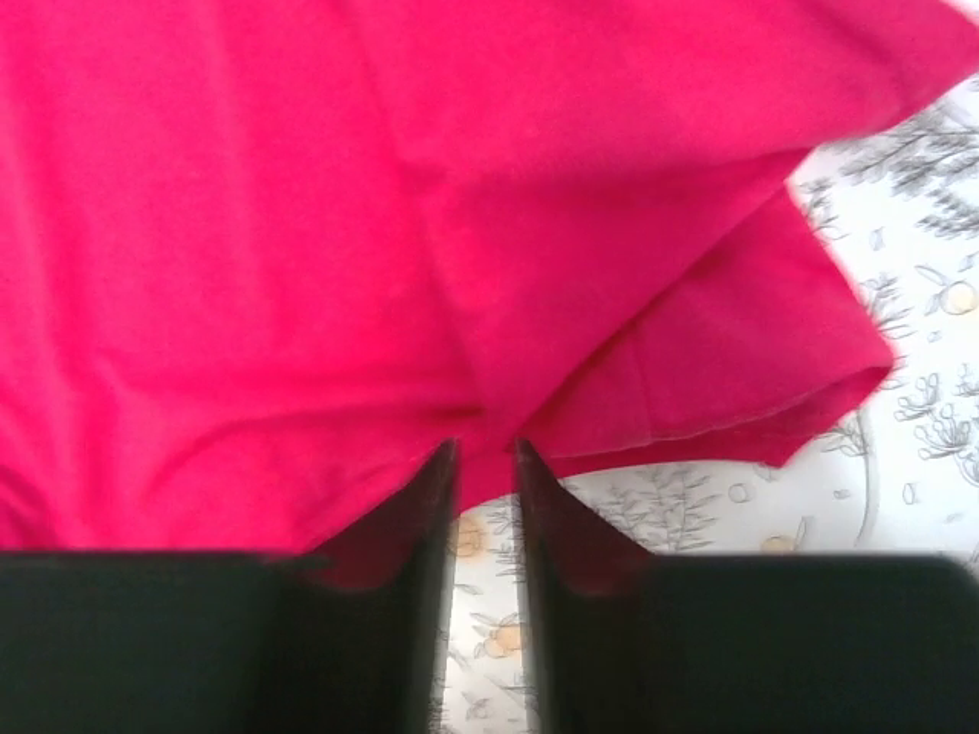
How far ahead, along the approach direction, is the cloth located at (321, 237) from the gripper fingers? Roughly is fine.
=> about 7 cm
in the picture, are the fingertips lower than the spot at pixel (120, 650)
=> no
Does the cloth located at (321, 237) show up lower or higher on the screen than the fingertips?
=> higher
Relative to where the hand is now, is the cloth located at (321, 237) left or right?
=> left
